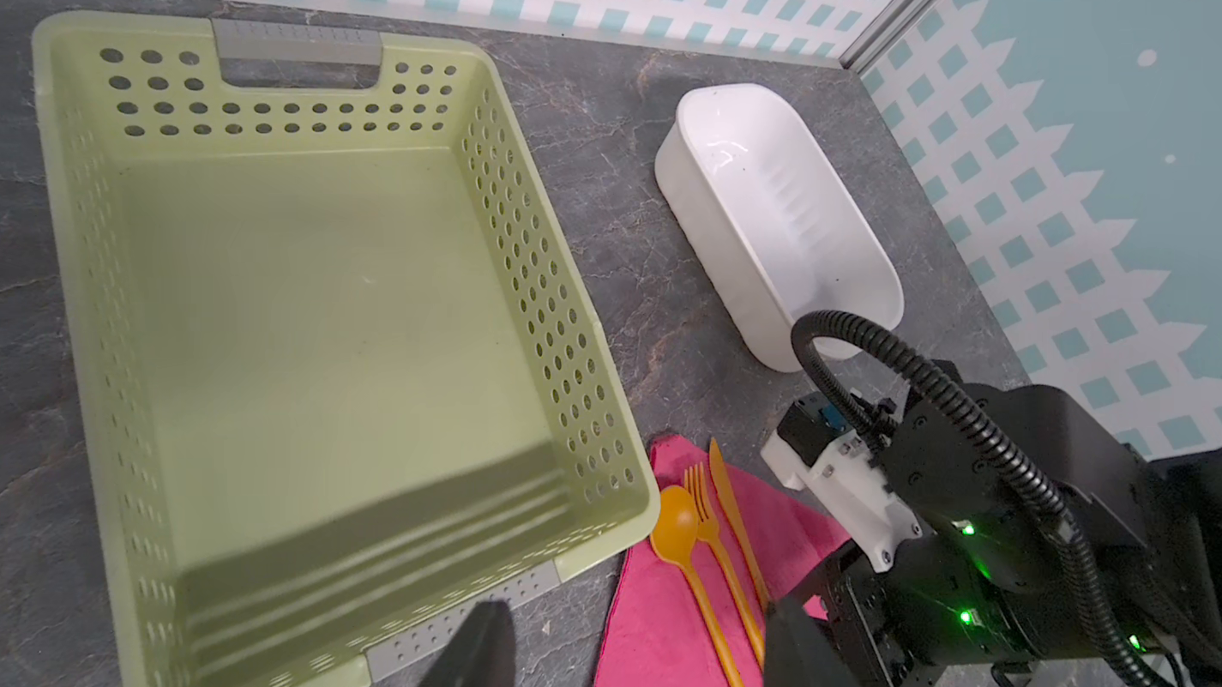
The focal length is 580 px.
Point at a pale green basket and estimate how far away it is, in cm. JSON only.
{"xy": [364, 440], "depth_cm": 31.5}
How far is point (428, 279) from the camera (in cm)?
37.1
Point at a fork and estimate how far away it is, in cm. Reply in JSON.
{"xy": [696, 483], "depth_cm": 39.5}
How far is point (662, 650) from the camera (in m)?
0.345
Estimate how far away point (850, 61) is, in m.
0.844
